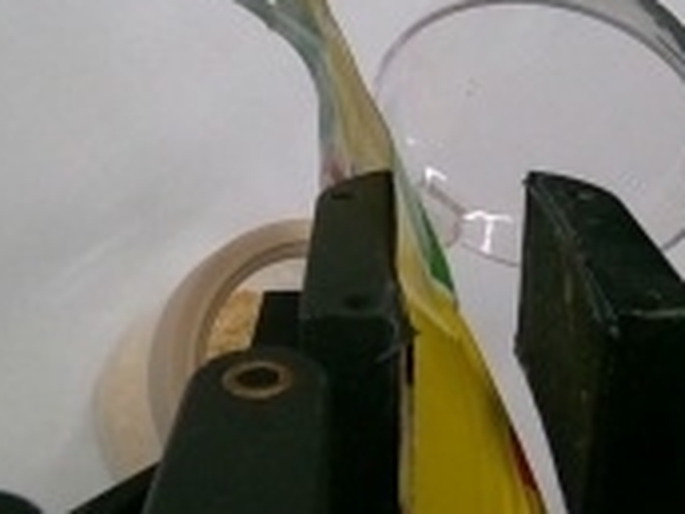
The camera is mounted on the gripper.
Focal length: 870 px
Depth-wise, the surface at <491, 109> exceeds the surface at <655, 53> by 33 mm.
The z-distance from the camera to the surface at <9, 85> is 294 mm.
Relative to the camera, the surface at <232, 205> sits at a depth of 318 mm.
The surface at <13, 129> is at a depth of 291 mm.
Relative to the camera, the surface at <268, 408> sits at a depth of 71 mm.
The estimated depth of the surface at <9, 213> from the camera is 284 mm.
